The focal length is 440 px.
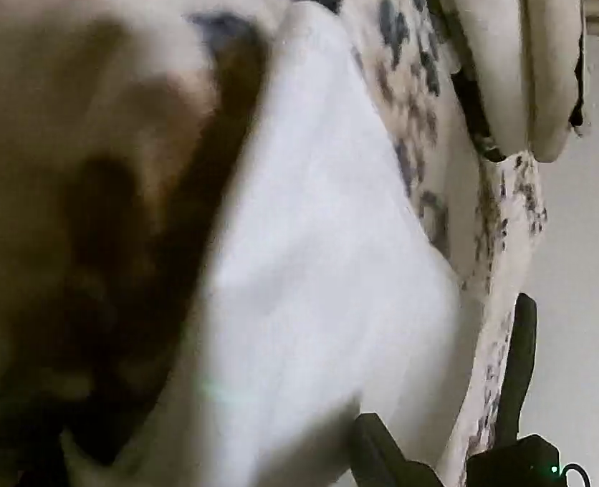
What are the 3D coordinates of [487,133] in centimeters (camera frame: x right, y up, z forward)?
(17.8, 10.5, 37.4)

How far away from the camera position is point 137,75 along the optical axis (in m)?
0.097

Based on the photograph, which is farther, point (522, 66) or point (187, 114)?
point (522, 66)

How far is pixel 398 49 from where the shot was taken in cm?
23.3

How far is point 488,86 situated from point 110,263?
0.337m

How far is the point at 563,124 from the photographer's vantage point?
0.327 m

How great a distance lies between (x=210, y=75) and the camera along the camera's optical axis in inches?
4.62

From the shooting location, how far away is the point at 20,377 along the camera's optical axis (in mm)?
75

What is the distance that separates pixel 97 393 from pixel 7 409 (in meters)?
0.023

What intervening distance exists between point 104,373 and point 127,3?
9.3 cm

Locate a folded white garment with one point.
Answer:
(318, 262)

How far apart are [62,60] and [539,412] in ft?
3.651

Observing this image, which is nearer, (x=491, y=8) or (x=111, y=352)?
(x=111, y=352)

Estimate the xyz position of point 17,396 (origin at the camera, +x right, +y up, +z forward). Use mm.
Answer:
(-59, -31, 74)

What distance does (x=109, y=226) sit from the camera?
0.093m

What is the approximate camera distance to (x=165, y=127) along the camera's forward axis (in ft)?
0.345

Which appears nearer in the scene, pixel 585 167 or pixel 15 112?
pixel 15 112

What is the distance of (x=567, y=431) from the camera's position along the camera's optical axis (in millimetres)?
840
